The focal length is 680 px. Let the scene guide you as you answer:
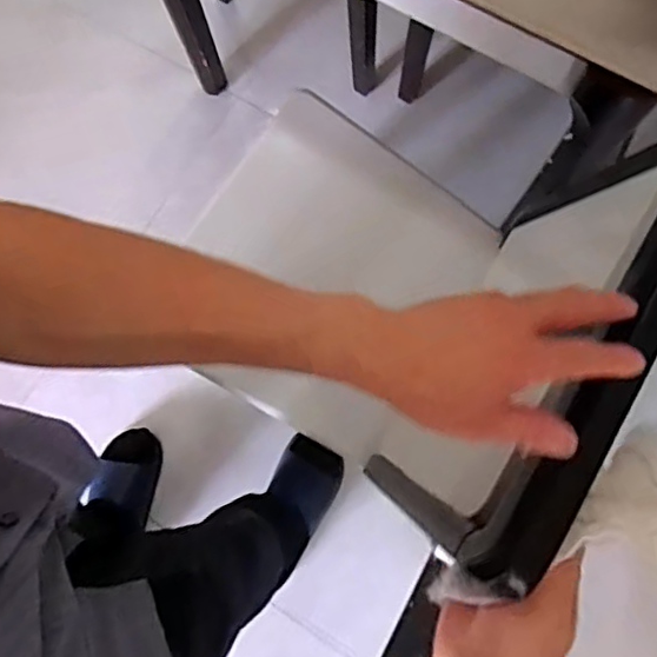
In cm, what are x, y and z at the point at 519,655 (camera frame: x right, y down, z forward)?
(11.5, 18.3, 45.7)

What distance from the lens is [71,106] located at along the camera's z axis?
1.670m

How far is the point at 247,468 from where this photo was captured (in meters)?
1.294

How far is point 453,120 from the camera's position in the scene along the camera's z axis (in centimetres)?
149.3

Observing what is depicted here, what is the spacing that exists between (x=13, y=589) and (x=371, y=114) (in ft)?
4.405

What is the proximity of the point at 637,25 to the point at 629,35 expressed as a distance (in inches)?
0.54

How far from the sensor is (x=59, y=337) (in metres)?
0.350

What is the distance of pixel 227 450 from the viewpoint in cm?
133.5

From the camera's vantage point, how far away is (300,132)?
1.020 m

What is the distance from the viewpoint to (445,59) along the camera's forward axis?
4.630ft

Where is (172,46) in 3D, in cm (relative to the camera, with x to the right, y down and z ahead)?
(-37.0, -68.0, 151.9)

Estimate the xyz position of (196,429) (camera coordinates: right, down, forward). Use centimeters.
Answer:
(-24.7, 16.5, 136.8)

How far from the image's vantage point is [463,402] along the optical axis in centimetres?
40.4

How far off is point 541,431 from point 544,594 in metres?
0.108

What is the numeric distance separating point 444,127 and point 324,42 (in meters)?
0.344

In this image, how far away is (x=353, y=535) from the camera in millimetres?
1305
